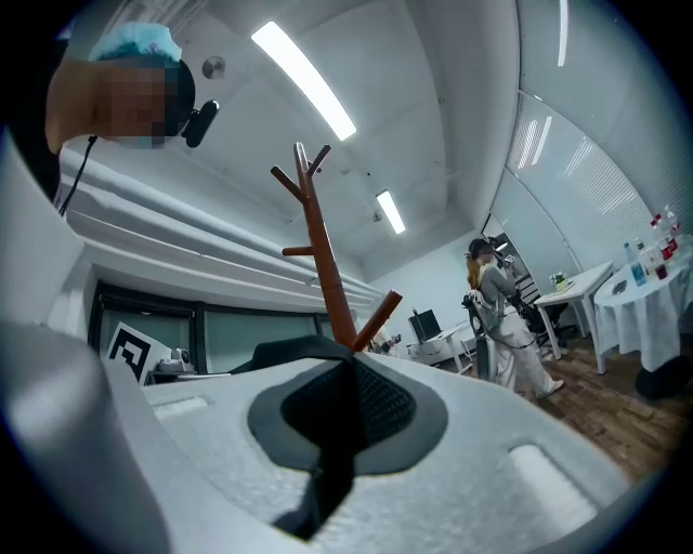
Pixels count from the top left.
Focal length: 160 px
<question>What's the distance to pixel (204, 344) from the camera position? Tell me briefly.</question>
<answer>It's roughly 1.13 m from the lens.</answer>
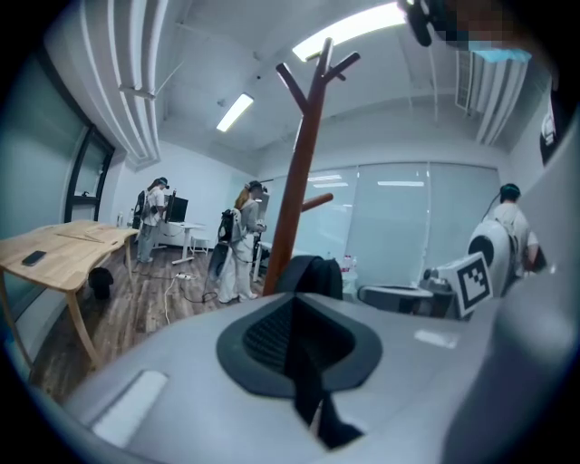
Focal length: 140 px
<question>What's the distance to pixel (188, 153) from the camera position? Tell me briefly.</question>
<answer>It's roughly 2.80 m from the lens.</answer>
